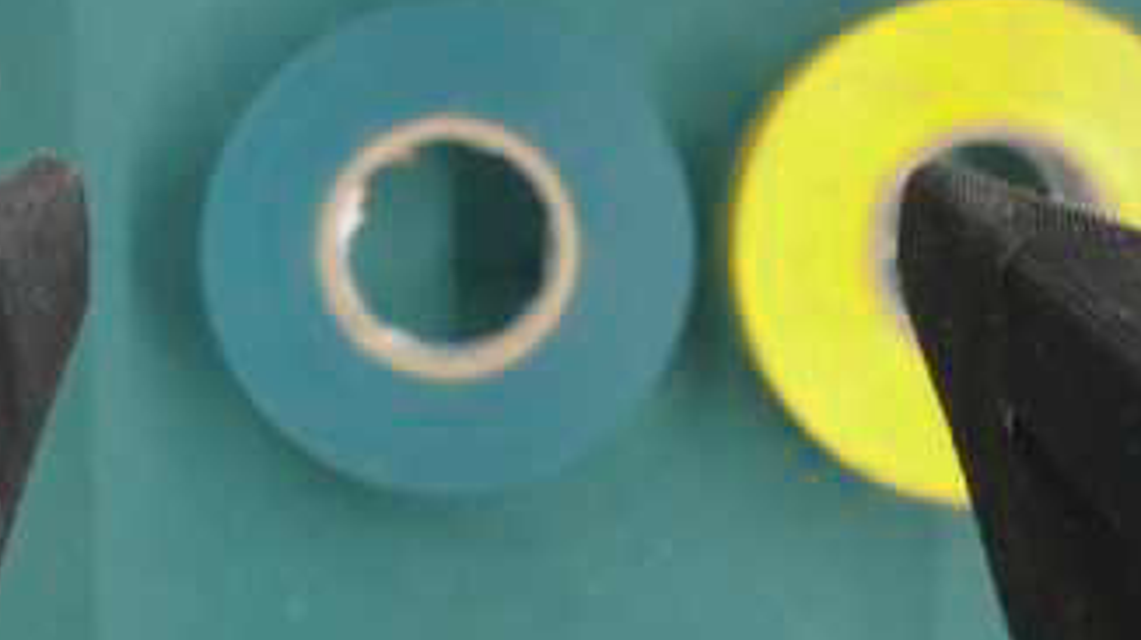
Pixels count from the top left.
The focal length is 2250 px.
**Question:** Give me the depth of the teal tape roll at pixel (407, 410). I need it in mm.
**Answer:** The teal tape roll at pixel (407, 410) sits about 332 mm away.

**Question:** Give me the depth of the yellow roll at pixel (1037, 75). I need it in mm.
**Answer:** The yellow roll at pixel (1037, 75) sits about 334 mm away.

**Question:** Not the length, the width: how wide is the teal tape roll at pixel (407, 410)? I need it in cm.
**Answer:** About 7.2 cm, judging by the image.

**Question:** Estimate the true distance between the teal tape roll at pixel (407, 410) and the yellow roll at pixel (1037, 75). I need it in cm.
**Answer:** Estimated: 10.6 cm.

